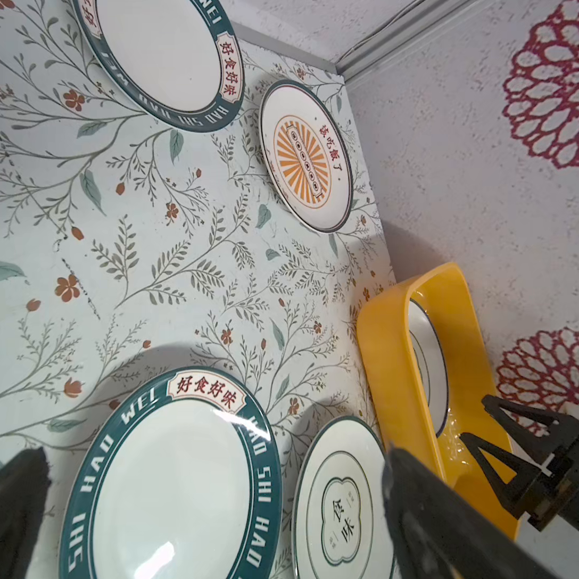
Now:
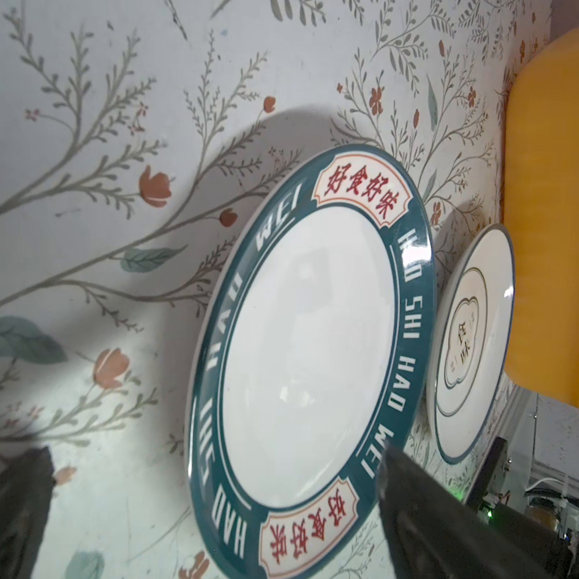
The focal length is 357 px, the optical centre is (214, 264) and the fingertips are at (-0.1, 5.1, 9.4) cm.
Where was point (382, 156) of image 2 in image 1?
[216, 371]
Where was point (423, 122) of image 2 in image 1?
[271, 345]
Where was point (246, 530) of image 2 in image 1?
out of view
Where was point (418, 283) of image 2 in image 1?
[265, 456]
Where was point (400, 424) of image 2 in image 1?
[257, 578]
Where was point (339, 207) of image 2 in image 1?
[191, 400]
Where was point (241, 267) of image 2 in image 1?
[111, 431]
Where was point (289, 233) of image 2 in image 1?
[151, 415]
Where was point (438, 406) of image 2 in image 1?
out of view
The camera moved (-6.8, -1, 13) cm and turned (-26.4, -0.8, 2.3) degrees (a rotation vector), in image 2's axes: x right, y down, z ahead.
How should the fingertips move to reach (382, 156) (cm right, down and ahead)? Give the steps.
Match in image 1: (216, 371)
Lens distortion: small
With the camera's turn undone = (216, 371) rotated by (26.4, 0.8, -2.3) degrees = (222, 203)
Shift in x = 222 - 382 = -160 px
Pixels from centre = 222 - 214 = 8 px
Depth = (focal length · move right - pixels from centre · move ahead) / shift = (357 · (-6.8) - 8 · 13) / (-160) = (-2427.6 - 104) / (-160) = -2531.6 / (-160) = 15.8 cm
Right of the camera ≈ 7.5 cm
Down from the camera ≈ -4.5 cm
Offset = (right, down, depth) - fingertips = (7.5, -4.5, 15.8) - (-0.1, 5.1, 9.4) = (7.6, -9.6, 6.4) cm
Would closing now pinch that exact spot? no
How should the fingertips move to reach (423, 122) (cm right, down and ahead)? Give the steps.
Match in image 1: (271, 345)
Lens distortion: small
With the camera's turn undone = (271, 345) rotated by (26.4, 0.8, -2.3) degrees = (276, 175)
Shift in x = 276 - 423 = -147 px
Pixels from centre = 276 - 214 = 62 px
Depth = (focal length · move right - pixels from centre · move ahead) / shift = (357 · (-6.8) - 62 · 13) / (-147) = (-2427.6 - 806) / (-147) = -3233.6 / (-147) = 22.0 cm
Right of the camera ≈ 13.1 cm
Down from the camera ≈ -8.2 cm
Offset = (right, down, depth) - fingertips = (13.1, -8.2, 22.0) - (-0.1, 5.1, 9.4) = (13.2, -13.3, 12.6) cm
Would closing now pinch that exact spot? no
